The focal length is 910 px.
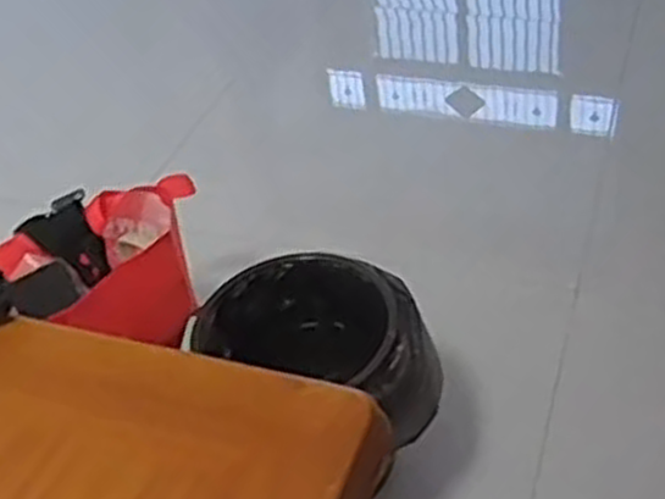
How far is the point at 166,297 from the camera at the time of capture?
1.132 m

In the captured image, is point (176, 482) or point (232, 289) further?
point (232, 289)

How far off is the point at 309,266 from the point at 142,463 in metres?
0.433

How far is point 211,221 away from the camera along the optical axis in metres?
1.562

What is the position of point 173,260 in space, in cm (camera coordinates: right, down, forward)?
(-18.8, 1.1, 114.0)

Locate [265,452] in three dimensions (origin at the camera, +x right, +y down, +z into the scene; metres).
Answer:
(-0.048, 0.151, 0.719)

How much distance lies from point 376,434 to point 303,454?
0.071 metres

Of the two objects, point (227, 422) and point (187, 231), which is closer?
point (227, 422)

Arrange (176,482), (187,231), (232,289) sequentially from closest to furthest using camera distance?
(176,482)
(232,289)
(187,231)

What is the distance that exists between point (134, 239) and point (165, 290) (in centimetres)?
12.1

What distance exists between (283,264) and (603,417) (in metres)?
0.422

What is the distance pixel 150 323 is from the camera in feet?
3.677

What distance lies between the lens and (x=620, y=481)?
1.022 metres

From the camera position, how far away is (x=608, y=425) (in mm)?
1046

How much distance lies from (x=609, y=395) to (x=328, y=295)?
35.9 cm

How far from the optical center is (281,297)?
3.802 feet

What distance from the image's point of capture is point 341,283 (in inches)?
43.41

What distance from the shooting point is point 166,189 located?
1.187 metres

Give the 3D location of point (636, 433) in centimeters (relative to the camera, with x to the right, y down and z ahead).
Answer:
(34.7, 21.1, 103.0)

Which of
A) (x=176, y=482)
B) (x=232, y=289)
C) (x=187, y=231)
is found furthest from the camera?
(x=187, y=231)

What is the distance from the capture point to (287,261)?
1130 millimetres

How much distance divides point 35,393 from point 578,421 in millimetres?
595
